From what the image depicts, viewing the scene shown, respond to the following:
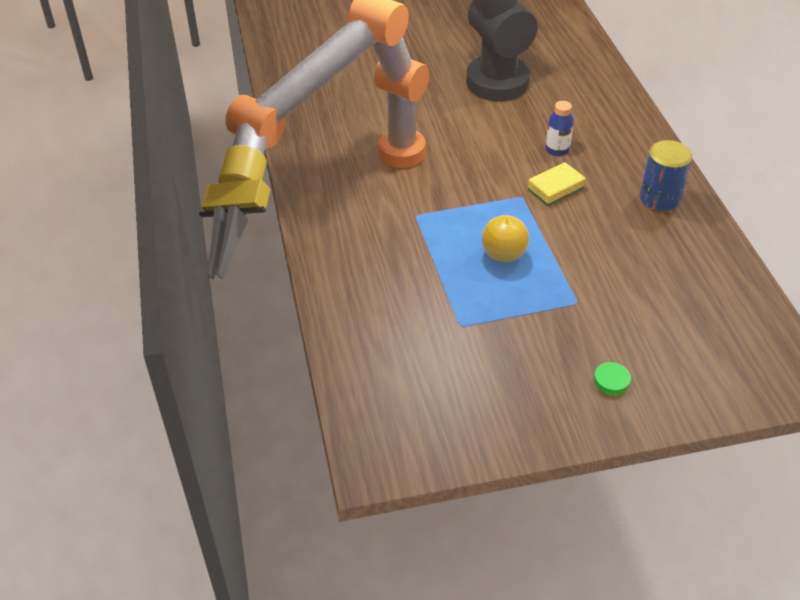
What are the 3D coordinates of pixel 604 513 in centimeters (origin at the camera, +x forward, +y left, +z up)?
(207.8, -43.4, -45.3)

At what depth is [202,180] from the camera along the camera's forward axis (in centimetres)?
284.3

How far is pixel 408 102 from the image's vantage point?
1.773 metres

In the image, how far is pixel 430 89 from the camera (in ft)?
6.687

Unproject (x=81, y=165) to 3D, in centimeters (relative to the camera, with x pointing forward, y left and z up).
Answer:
(289.3, 94.2, 39.8)

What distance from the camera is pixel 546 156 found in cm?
188.3

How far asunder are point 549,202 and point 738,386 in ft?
1.591

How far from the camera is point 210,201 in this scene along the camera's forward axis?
157.6 centimetres

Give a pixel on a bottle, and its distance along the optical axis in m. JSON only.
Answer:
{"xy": [560, 129], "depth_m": 1.837}

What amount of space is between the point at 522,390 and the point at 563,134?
586 millimetres

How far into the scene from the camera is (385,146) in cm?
184.9

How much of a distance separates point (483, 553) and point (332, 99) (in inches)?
38.77

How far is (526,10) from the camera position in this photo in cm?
189.2

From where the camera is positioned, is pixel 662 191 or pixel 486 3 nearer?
pixel 662 191

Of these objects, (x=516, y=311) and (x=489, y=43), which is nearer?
(x=516, y=311)

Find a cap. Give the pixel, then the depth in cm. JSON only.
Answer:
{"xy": [612, 378], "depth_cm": 148.9}

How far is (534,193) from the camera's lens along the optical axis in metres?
1.799

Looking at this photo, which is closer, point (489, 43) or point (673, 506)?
point (489, 43)

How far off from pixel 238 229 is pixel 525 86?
76.2 cm
